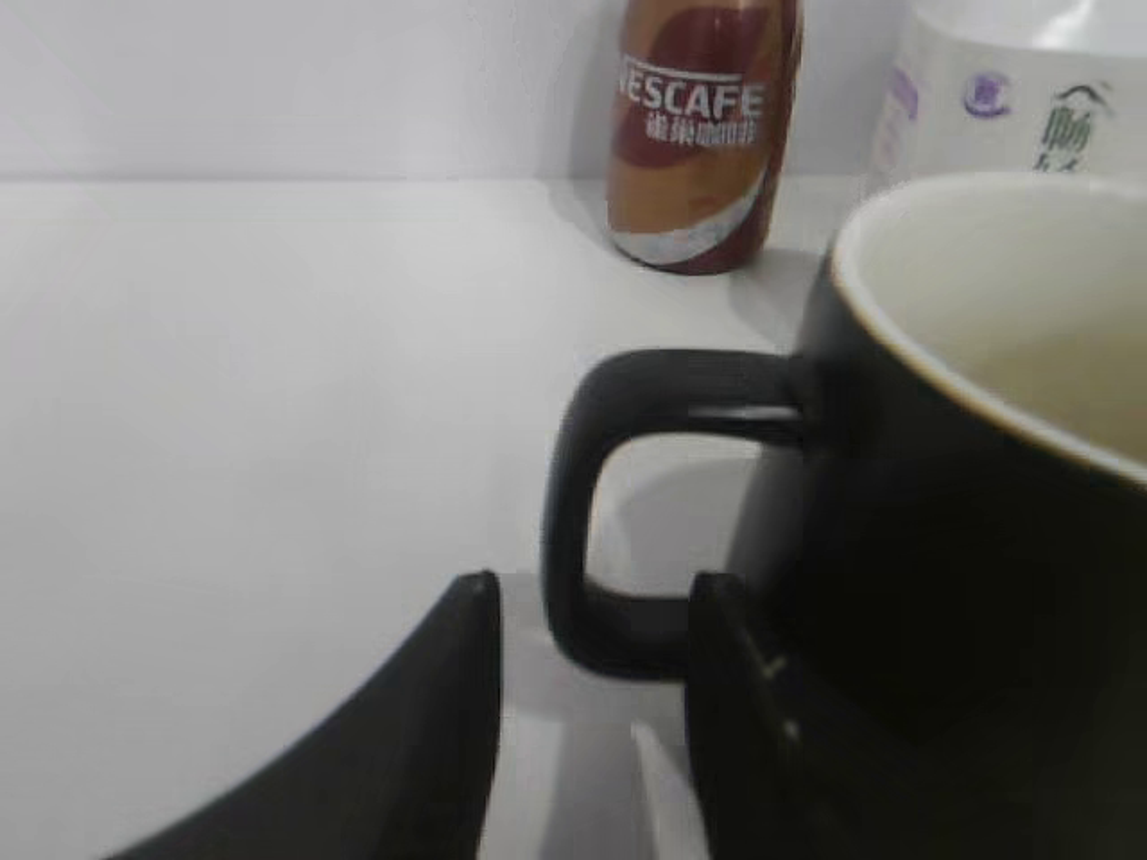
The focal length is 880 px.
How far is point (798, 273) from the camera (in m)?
0.296
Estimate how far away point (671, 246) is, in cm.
28.3
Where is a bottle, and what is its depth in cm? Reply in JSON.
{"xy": [703, 106], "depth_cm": 25.8}
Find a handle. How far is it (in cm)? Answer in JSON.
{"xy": [651, 393], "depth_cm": 10.6}
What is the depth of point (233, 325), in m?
0.249
